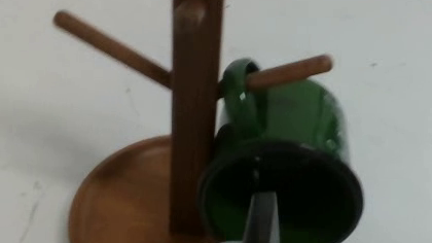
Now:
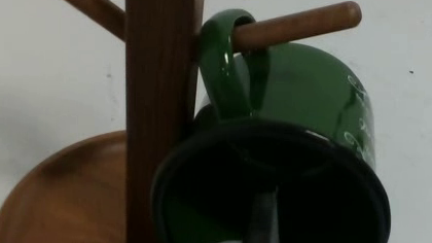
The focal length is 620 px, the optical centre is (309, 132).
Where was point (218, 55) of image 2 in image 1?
[235, 95]
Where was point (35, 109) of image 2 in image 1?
[76, 125]
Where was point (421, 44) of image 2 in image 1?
[380, 39]
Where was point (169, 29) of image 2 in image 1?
[202, 82]
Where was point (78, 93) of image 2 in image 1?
[107, 108]
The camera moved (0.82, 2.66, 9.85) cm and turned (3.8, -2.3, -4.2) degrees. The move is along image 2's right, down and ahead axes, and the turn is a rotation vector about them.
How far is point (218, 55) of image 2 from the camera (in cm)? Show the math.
Same point in image 1: (235, 95)
Lens distortion: small
Corrected for the turn = (235, 95) rotated by (-3.8, 2.3, 4.2) degrees = (262, 132)
Disparity in y = 132 − 55 = 77 px
Pixels from centre = 132 − 132 = 0 px
Depth = (focal length × move down − pixels from centre × move ahead) / disparity = (620 × 2.66 − 0 × 9.85) / 77 = (1649.2 − 0) / 77 = 1649.2 / 77 = 21.4 cm
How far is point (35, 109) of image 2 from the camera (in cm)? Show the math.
Same point in image 1: (76, 125)
Lens distortion: small
Corrected for the turn = (76, 125) rotated by (-3.8, 2.3, 4.2) degrees = (103, 150)
Disparity in x = 103 − 35 = 68 px
Pixels from centre = 103 − 309 = -206 px
Depth = (focal length × move right − pixels from centre × move ahead) / disparity = (620 × 0.82 − (-206) × 9.85) / 68 = (508.4 − (-2029.1)) / 68 = 2537.5 / 68 = 37.3 cm
